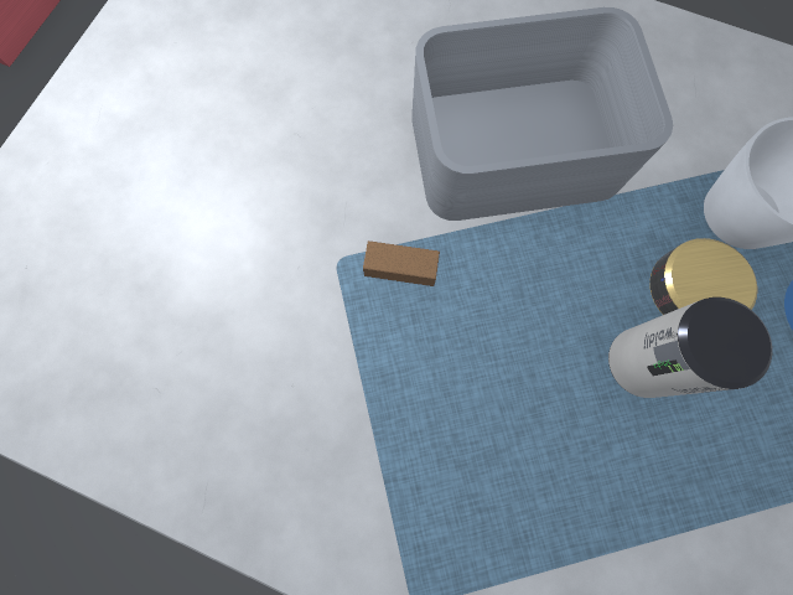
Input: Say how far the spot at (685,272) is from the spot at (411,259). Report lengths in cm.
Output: 25.2
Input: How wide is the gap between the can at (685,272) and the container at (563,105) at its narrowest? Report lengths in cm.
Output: 7.8
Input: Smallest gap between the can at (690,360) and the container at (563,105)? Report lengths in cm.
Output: 13.6
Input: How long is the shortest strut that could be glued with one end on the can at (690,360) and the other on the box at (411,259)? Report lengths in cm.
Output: 17.6
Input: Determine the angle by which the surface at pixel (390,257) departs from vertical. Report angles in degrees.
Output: 90
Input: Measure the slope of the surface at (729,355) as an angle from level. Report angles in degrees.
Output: 0
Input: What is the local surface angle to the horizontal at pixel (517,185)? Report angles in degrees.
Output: 90
